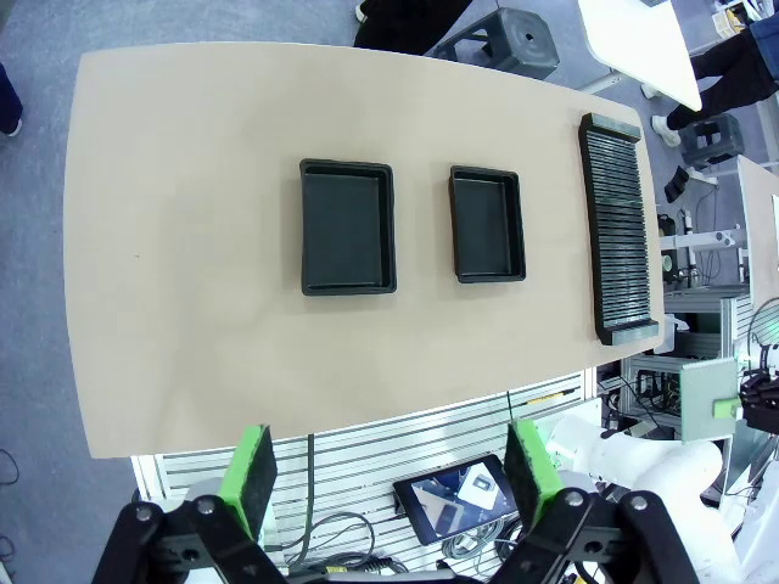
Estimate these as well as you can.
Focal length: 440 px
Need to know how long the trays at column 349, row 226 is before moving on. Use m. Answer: That's around 0.190 m.
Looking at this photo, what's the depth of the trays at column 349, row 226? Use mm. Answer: Close to 635 mm.
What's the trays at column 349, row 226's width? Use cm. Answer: 13.2 cm or so.
